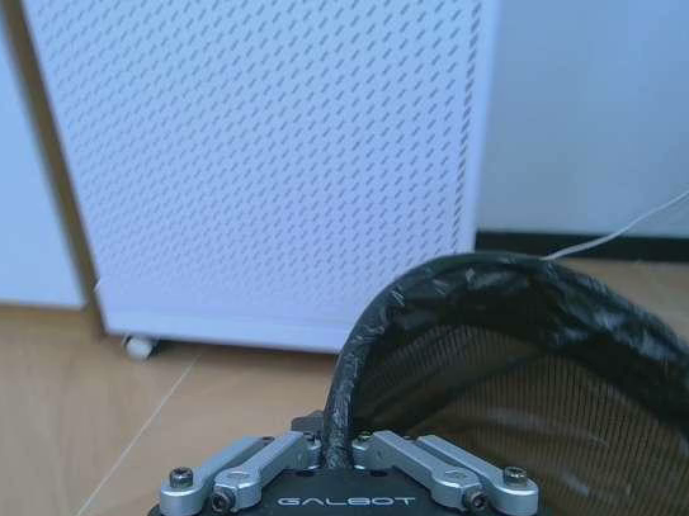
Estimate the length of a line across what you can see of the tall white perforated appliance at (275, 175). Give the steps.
Real size ≈ 51.9 cm
Edge pixels: (74, 175), (465, 175)
Size in the image = 465 − 74 = 391 px
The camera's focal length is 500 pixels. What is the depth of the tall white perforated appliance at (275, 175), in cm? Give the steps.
Depth = focal length × real size ÷ size in the image = 500 × 51.9 ÷ 391 = 66.4 cm
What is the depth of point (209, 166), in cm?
63.5
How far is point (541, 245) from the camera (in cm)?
109.7
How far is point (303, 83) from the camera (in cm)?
56.0
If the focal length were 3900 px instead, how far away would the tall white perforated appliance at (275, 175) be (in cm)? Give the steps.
Depth = focal length × real size ÷ size in the image = 3900 × 51.9 ÷ 391 = 517.7 cm
